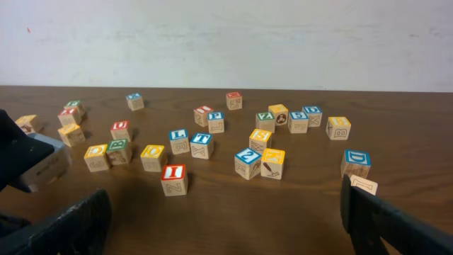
Input: How far is the wooden cube seen at (173, 180) beyond where the jaws currently end, along the gripper axis (cm)? Digits only.
Output: 17.1
Input: my fingertips and the J-marked block seen at (356, 163): how far apart (cm)? Digits only.
Output: 28.8
Input: The wooden cube seen at (173, 180), left or right of the fingertips, and how much (cm)? Digits only. Count left as positive.
Output: 6.7
